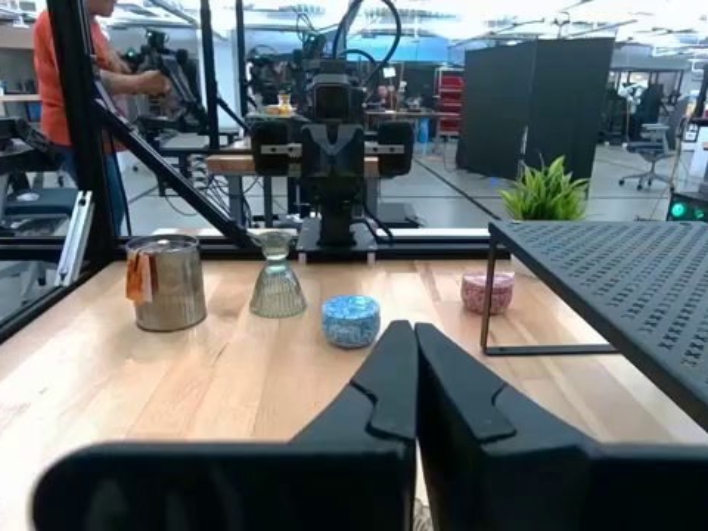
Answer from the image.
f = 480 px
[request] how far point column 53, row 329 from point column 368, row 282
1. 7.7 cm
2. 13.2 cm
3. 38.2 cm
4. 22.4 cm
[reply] 3
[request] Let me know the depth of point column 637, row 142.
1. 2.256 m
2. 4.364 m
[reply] 2
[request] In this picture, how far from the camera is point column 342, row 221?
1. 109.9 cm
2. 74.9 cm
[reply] 2
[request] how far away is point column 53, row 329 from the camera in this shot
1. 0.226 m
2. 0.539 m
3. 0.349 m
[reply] 2
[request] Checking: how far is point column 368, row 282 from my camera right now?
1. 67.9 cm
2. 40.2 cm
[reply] 1
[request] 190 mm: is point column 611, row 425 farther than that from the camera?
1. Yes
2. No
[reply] 1
